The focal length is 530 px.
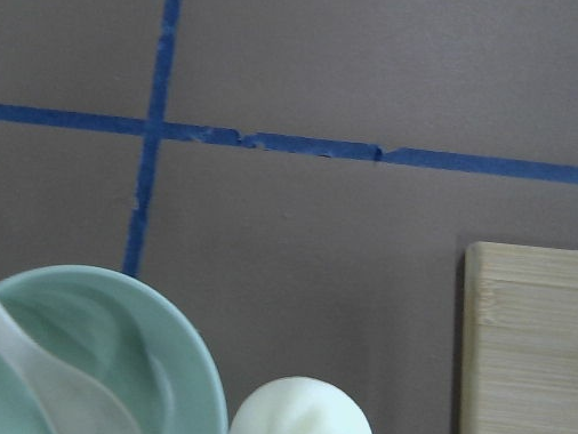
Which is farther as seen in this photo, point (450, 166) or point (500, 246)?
point (450, 166)

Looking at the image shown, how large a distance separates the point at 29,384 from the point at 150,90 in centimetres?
17.0

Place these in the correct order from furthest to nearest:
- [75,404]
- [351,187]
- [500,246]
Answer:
1. [351,187]
2. [500,246]
3. [75,404]

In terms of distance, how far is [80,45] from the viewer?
309mm

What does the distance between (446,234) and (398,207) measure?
29 millimetres

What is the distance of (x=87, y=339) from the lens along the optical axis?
26.1 cm

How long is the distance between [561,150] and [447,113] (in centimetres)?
6.5

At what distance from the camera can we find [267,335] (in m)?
0.28

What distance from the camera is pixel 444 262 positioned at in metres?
0.29

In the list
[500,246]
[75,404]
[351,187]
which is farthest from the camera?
[351,187]

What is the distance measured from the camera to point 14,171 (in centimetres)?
29.3

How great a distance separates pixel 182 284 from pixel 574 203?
21.7 cm

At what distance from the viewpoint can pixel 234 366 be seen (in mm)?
275

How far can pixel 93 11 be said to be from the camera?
314mm

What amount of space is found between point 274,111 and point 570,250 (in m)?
0.17

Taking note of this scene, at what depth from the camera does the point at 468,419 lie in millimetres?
259

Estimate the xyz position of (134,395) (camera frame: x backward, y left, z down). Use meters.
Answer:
(-0.261, 0.078, 0.090)

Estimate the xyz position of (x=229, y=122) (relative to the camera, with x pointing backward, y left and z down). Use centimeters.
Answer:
(-30.1, 3.4, -5.4)

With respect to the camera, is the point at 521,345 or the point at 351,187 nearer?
the point at 521,345

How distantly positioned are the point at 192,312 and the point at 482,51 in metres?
0.22

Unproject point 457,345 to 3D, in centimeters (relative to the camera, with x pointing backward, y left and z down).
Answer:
(-27.7, -8.7, 6.7)

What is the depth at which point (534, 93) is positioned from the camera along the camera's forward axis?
0.31 meters
